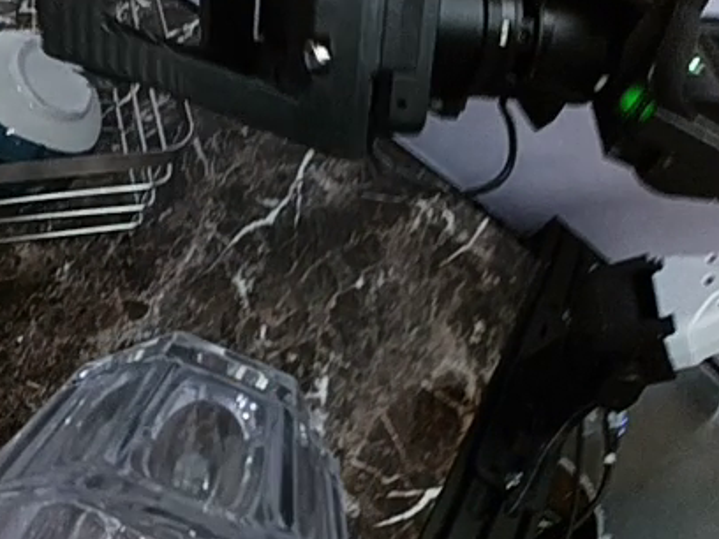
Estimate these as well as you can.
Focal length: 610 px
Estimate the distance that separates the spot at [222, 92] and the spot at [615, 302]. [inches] 12.8 inches
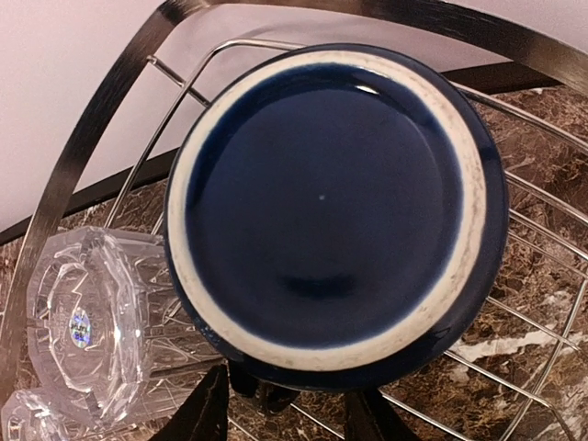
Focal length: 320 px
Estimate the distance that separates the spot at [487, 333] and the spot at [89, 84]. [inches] 10.8 inches
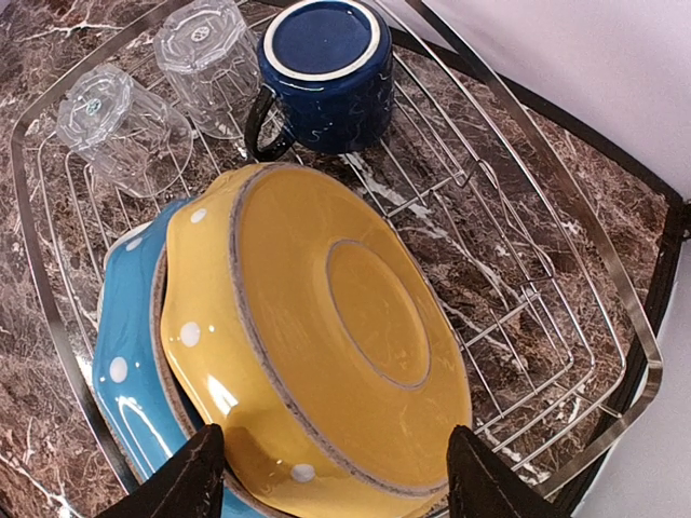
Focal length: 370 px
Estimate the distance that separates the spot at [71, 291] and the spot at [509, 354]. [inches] 15.8 inches
